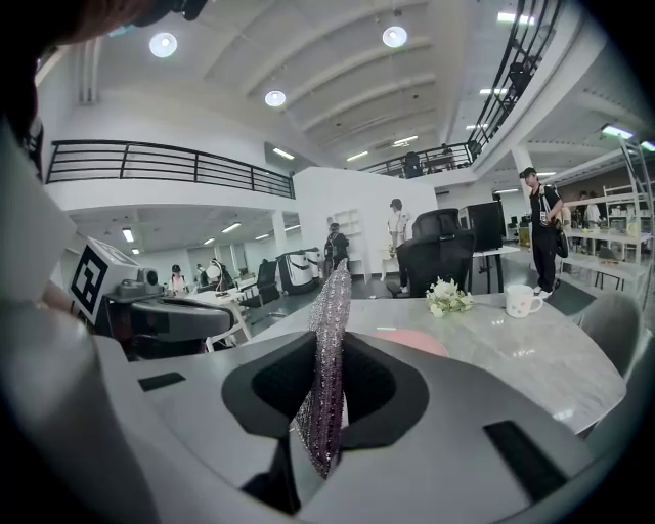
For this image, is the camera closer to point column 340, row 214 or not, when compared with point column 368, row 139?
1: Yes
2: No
1
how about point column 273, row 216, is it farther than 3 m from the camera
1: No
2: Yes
2
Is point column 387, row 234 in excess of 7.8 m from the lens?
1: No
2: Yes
1
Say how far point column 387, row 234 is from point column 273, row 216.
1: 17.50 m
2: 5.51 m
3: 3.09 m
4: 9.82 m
3
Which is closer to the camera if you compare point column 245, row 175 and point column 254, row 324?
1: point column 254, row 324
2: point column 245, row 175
1
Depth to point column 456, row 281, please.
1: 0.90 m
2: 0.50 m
1
